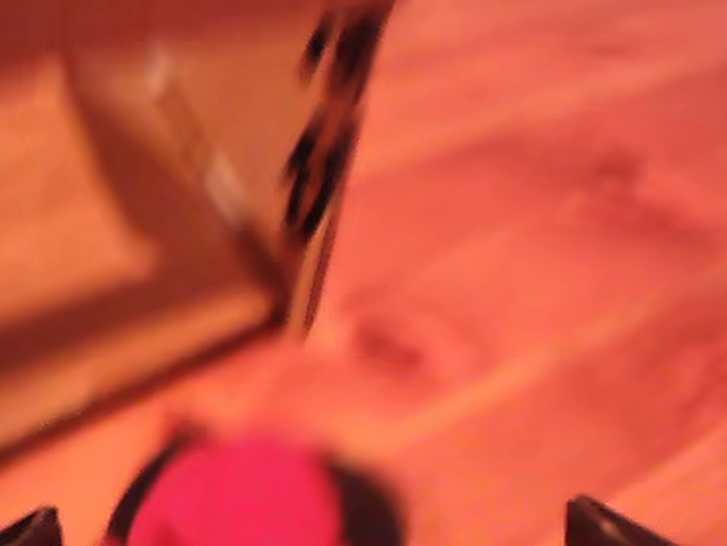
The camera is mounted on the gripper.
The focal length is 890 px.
The distance from the camera to the spot at pixel (194, 292) is 232 millimetres.
The camera depth at the spot at pixel (694, 347) is 288 millimetres.
Along the depth axis, the spot at pixel (408, 428) lies beyond the spot at pixel (134, 525) by 79 millimetres.
Depth-wise, the spot at pixel (625, 296) exceeds the spot at pixel (131, 403) by 78 millimetres.
The distance separating the spot at pixel (42, 310) and the spot at pixel (625, 296) is roughly 185 millimetres.
From where the picture was taken, the spot at pixel (42, 310) is about 209 millimetres away.
